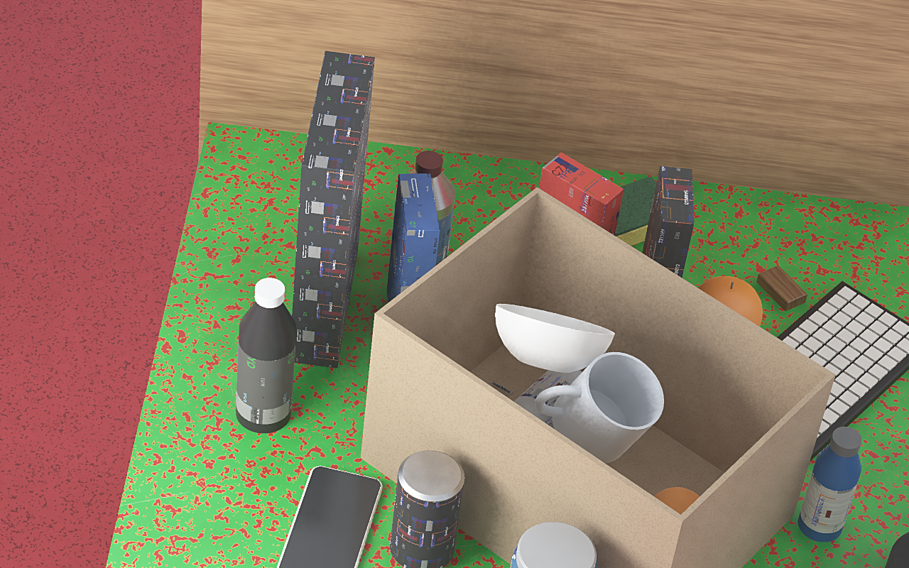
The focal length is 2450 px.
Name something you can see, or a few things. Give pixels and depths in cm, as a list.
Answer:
- mug (606, 405): 250.1 cm
- can (427, 510): 240.3 cm

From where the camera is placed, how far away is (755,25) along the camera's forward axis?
108.70 inches

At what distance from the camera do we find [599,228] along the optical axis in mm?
2539

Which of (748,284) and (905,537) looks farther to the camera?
(748,284)

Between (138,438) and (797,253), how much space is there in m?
0.813

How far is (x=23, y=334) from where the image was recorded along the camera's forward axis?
11.744ft

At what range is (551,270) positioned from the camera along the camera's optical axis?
2622mm

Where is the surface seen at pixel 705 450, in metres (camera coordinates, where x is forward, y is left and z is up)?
(2.609, -0.268, -0.178)

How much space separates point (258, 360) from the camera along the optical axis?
8.239ft

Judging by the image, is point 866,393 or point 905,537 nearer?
point 905,537

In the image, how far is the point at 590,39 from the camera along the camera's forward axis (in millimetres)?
2794

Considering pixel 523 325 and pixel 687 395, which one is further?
pixel 687 395

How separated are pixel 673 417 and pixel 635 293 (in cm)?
15.4

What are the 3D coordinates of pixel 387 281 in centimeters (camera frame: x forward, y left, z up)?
(276.7, 7.6, 0.3)

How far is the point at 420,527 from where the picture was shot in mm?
2423

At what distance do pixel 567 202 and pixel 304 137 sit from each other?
1.301 feet

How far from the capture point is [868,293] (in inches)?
111.19

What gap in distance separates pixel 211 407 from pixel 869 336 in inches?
29.26
